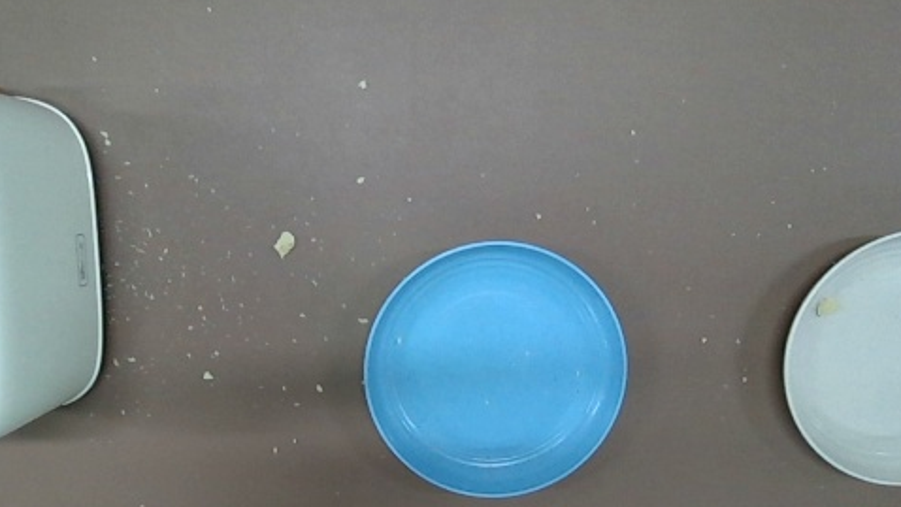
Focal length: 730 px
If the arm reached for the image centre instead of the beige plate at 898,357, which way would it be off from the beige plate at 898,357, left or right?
left
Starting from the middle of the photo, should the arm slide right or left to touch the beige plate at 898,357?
right
